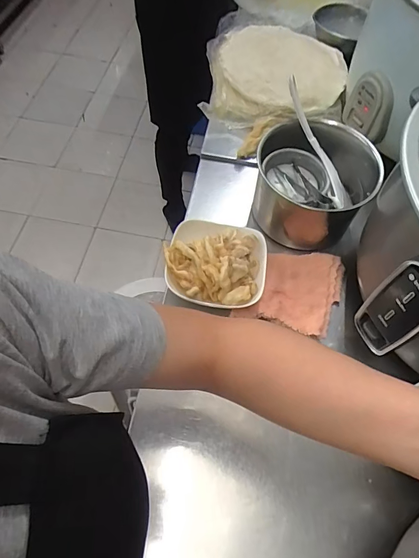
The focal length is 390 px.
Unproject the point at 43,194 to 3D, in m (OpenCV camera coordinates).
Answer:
(-0.757, -0.384, 1.753)

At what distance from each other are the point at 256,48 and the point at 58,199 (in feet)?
4.08

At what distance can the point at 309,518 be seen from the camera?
1.562ft

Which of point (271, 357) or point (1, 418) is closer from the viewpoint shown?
point (1, 418)

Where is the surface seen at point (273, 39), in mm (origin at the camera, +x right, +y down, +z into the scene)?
(138, -520, 836)

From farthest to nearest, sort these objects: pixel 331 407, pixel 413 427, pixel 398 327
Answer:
1. pixel 398 327
2. pixel 331 407
3. pixel 413 427

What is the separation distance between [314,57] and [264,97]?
0.16 meters

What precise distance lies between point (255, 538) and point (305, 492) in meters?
0.08

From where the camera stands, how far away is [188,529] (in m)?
0.46

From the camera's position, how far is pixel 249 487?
487 mm

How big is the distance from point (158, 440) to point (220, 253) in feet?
0.92

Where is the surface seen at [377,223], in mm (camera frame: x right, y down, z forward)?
(243, -81, 557)

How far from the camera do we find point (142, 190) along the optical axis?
1.71 meters

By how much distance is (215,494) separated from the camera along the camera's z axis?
1.580 feet

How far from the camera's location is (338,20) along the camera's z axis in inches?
40.63

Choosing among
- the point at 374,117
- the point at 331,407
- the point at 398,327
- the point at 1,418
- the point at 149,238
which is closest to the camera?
the point at 1,418

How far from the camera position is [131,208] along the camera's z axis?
1.70 m

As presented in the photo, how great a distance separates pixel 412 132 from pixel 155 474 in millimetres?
516

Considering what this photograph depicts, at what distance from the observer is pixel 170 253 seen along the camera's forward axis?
574 mm

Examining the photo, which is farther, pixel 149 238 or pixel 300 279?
pixel 149 238

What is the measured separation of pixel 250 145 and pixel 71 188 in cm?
124.4

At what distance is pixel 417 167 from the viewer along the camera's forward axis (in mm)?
451

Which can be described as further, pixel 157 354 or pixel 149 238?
pixel 149 238
